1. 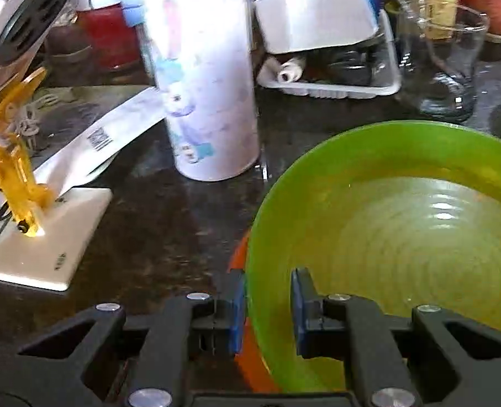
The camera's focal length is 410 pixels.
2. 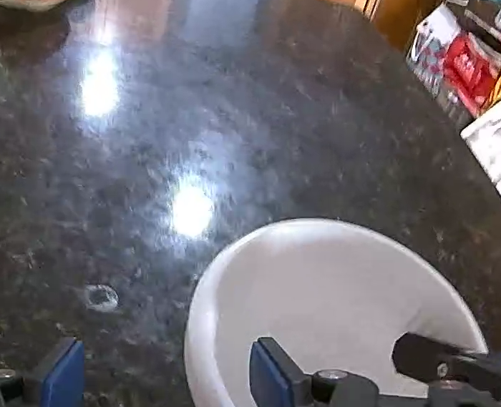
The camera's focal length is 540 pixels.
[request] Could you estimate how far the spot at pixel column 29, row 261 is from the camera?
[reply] approx. 26.4 centimeters
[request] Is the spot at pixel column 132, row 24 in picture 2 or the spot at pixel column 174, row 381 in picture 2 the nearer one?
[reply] the spot at pixel column 174, row 381 in picture 2
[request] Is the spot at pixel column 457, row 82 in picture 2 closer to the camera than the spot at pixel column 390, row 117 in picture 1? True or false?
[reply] false
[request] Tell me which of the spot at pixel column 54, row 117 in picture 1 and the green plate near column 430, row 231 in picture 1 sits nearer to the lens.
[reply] the green plate near column 430, row 231 in picture 1
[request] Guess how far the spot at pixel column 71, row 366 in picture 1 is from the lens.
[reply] approx. 6.8 centimeters
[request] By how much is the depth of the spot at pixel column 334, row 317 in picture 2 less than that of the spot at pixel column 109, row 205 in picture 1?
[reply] 6.0 centimeters
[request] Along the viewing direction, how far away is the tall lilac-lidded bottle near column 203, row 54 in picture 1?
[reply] approx. 23.7 centimeters
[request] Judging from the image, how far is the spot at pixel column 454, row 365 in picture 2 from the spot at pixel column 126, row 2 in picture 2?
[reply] approx. 50.9 centimeters
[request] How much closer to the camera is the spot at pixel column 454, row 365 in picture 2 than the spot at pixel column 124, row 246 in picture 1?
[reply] 9.4 centimeters
